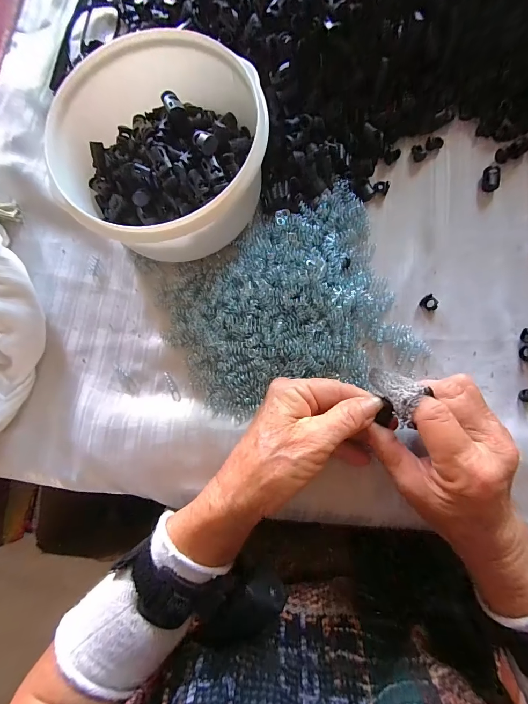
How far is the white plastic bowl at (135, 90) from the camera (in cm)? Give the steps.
Edge pixels: (161, 28), (163, 262)
Real size ≈ 19.1 cm
Size in the image = √((163 − 161)² + (262 − 28)²) = 234 px
Focal length ≈ 330 px
Depth = focal length × real size / size in the image = 330 × 19.1 / 234 = 26.9 cm
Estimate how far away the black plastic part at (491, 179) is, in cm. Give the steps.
Edge pixels: (490, 165), (490, 193)
Real size ≈ 2.5 cm
Size in the image = 193 − 165 = 28 px
Depth = focal length × real size / size in the image = 330 × 2.5 / 28 = 29.5 cm
